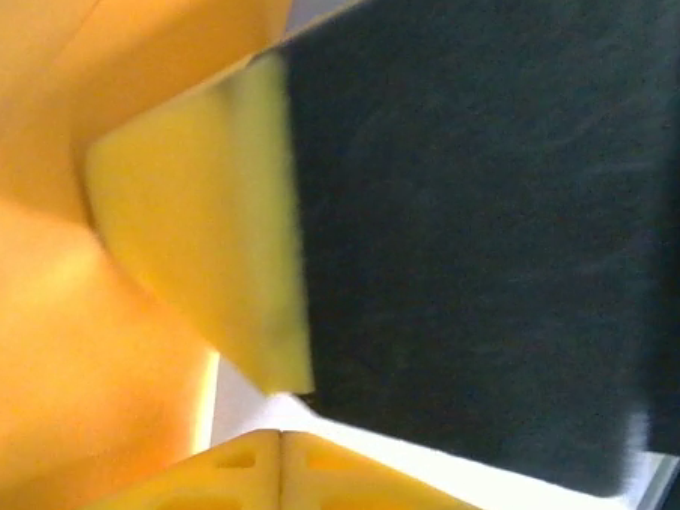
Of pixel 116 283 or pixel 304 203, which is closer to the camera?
pixel 304 203

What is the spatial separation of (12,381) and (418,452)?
3.85 inches

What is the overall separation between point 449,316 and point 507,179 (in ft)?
0.04

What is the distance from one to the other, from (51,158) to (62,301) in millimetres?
19

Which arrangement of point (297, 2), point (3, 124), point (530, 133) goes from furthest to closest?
point (297, 2)
point (3, 124)
point (530, 133)

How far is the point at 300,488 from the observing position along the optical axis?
2.85 inches

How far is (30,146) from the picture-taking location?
71mm

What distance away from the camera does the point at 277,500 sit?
0.07m

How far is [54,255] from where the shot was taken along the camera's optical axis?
0.247ft

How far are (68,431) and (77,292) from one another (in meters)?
0.02

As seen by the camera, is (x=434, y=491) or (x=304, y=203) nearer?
(x=304, y=203)

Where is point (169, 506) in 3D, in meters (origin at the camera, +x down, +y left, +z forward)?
(0.030, 0.021, 0.070)

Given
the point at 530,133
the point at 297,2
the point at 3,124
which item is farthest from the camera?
the point at 297,2

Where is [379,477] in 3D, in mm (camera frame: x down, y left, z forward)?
(28, -5, 76)

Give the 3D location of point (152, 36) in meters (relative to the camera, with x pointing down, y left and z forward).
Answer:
(-0.031, 0.027, 0.081)

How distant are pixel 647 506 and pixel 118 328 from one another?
28.8 centimetres

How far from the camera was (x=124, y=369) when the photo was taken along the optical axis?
8.5 centimetres

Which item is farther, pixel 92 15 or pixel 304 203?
pixel 92 15

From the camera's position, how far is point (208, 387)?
9.7 centimetres

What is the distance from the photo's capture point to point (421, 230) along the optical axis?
0.167 feet

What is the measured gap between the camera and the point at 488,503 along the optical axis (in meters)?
0.17

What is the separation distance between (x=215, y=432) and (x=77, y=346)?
0.102ft

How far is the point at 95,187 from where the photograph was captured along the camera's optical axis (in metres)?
0.07
